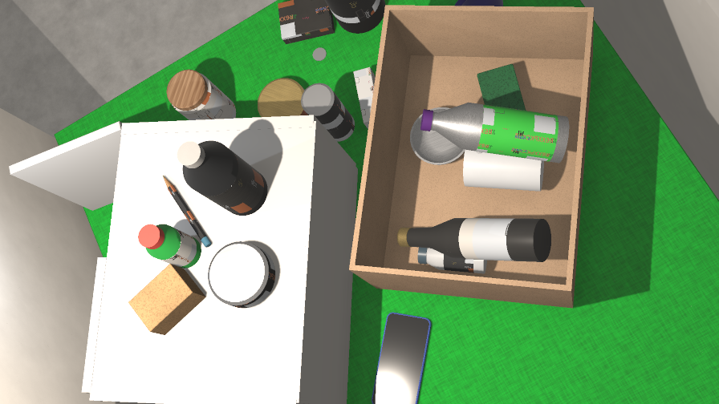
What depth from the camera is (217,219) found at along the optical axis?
1195 mm

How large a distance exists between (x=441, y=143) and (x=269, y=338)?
0.45 meters

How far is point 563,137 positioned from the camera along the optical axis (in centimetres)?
119.2

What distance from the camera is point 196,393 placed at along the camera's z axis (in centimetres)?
114.0

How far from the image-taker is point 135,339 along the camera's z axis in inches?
46.48

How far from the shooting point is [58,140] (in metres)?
1.57

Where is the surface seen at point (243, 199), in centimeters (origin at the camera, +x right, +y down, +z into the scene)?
(-15.2, -0.3, 113.2)

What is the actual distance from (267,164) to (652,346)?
606 millimetres

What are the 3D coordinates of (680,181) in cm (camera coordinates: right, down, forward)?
(47.7, -3.0, 128.5)

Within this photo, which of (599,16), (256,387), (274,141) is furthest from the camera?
(599,16)

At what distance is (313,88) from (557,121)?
0.37 metres

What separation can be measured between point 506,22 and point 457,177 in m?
0.25

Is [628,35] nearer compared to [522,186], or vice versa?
[522,186]

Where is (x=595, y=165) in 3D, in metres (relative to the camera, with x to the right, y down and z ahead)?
(0.361, -0.056, 1.322)

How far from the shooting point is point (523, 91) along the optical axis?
4.514 ft

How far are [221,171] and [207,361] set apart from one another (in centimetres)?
26.7

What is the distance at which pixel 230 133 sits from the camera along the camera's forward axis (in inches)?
48.14

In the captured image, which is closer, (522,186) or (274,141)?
(274,141)

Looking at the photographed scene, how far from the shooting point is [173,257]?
1.13 m

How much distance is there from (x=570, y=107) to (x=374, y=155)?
33.1 centimetres

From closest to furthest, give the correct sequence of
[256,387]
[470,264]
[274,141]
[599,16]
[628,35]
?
[256,387], [274,141], [470,264], [628,35], [599,16]

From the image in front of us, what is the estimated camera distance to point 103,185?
1.43 metres
